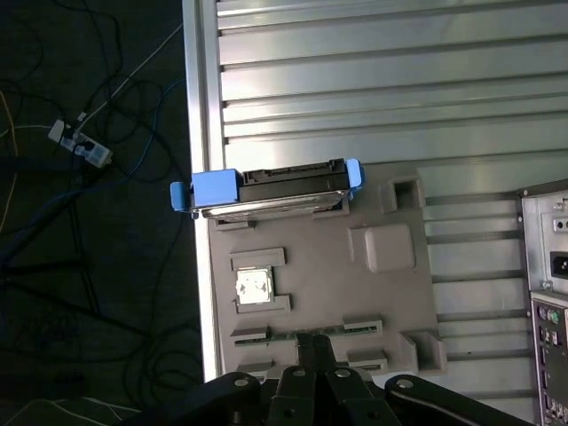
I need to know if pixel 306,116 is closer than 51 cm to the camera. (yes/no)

Yes

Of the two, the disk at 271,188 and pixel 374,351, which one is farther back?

The farther one is pixel 374,351.

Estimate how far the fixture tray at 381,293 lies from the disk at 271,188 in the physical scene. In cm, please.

Roughly 19.7 cm in a straight line.

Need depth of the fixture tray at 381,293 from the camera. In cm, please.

The camera is 35.1 cm from the fixture tray at 381,293.

